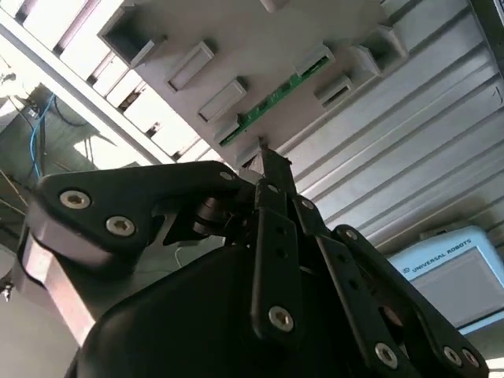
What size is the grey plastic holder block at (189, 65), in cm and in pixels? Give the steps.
Real size ≈ 5.5 cm
Edges: (169, 86), (208, 47)
Apparent size = √((208 - 169)² + (86 - 47)²) = 55 px
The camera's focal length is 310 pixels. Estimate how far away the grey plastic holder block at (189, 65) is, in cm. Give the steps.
Distance = focal length · real size / apparent size = 310 · 5.5 / 55 = 31.0 cm
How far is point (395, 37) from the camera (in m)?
0.265
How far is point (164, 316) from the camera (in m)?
0.062
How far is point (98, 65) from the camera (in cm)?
31.9
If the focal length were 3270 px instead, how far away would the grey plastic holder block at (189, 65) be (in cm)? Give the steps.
Distance = focal length · real size / apparent size = 3270 · 5.5 / 55 = 327.0 cm
